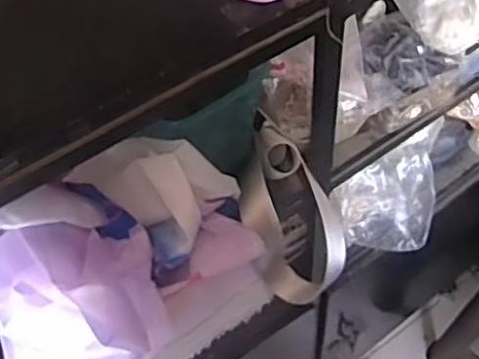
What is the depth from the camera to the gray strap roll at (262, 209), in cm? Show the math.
Edges: (256, 115), (322, 295)
Physical span parallel to the image plane: about 20.9 cm
Span in pixels = sqrt((322 - 256)^2 + (295 - 115)^2) = 192 px
Focal length: about 670 px
Distance = focal length * physical span / span in pixels = 670 * 20.9 / 192 = 72.9 cm
